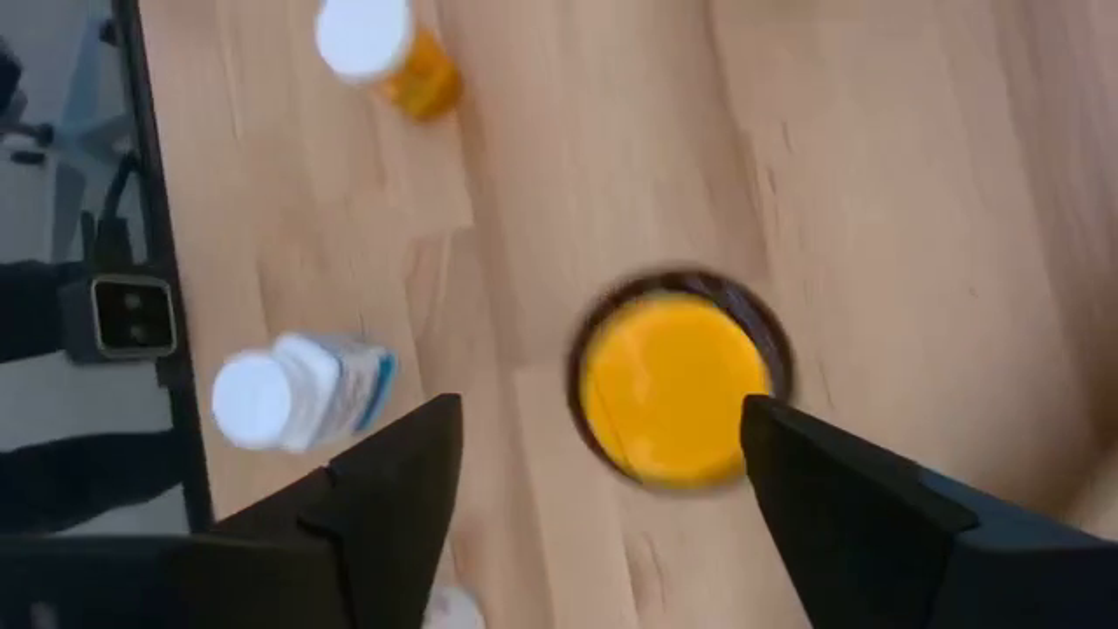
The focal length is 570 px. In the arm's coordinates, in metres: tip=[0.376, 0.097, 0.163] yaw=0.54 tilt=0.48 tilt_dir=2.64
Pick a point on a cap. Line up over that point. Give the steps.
Cap: pixel (673, 388)
Spot straight below the gripper: (630, 401)
Gap right in the picture ~ 0.011 m
Gap up in the picture ~ 0.004 m
Picture right, in the arm's axes = (cos(yaw), sin(yaw)) = (cos(0.54), sin(0.54)) = (0.858, 0.514)
Picture up, in the arm's axes = (-sin(yaw), cos(yaw)) = (-0.514, 0.858)
Move = gap right * picture right + gap up * picture up = 0.011 * (0.858, 0.514) + 0.004 * (-0.514, 0.858) = (0.007, 0.009) m
Target = tip + move = (0.376, 0.097) + (0.007, 0.009) = (0.383, 0.106) m
Distance to move = sqrt(0.007**2 + 0.009**2) = 0.011 m
Lined up before the move (within 0.02 m)? 0.011 < 0.02, so yes
